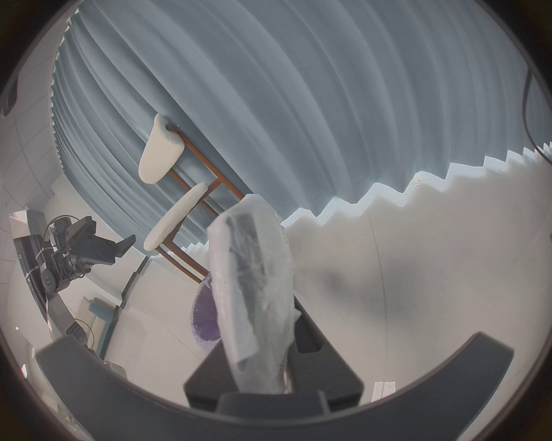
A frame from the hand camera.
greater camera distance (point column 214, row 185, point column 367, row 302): point column 214, row 185
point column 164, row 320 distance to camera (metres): 0.839
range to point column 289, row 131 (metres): 0.480
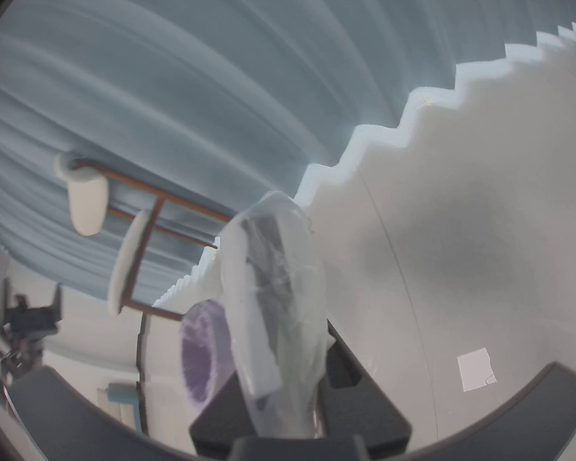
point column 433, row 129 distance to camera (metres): 0.327
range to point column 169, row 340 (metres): 1.330
